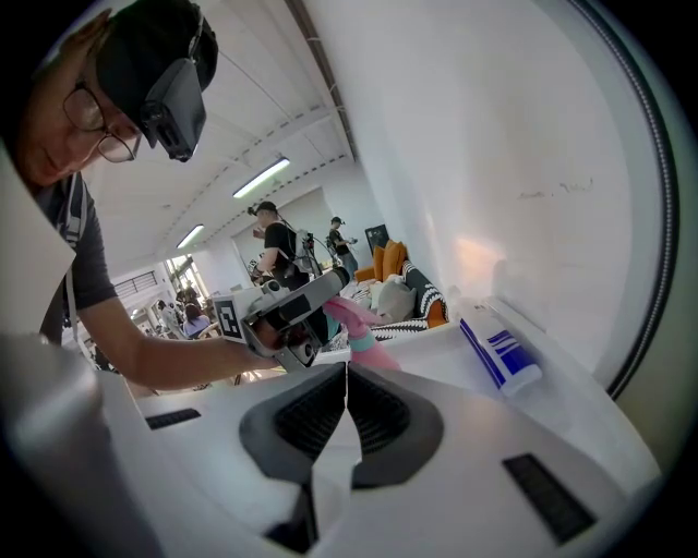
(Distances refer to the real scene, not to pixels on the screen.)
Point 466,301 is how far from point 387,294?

69.4 cm

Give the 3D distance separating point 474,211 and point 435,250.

35.9 cm

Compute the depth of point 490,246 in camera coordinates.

26.6 cm

